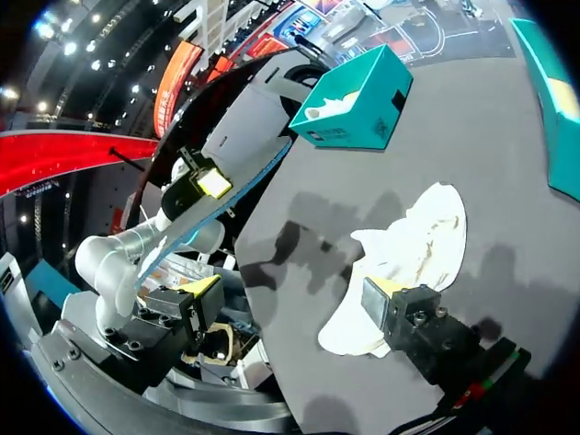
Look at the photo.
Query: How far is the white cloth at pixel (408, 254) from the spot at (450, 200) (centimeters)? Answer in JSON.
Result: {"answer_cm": 10.8}
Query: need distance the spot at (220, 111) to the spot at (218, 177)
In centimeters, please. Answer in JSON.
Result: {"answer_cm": 253.8}
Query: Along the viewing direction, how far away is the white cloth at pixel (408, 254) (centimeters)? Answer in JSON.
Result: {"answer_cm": 19.0}
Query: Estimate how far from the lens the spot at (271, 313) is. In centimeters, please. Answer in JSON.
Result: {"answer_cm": 51.4}
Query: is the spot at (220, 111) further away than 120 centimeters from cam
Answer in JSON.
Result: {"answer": true}
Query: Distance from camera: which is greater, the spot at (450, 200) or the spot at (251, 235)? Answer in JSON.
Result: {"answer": "spot at (251, 235)"}
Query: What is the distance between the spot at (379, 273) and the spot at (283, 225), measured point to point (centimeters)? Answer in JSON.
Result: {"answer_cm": 52.3}
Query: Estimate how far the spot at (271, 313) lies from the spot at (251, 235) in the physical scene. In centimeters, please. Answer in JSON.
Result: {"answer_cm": 44.6}
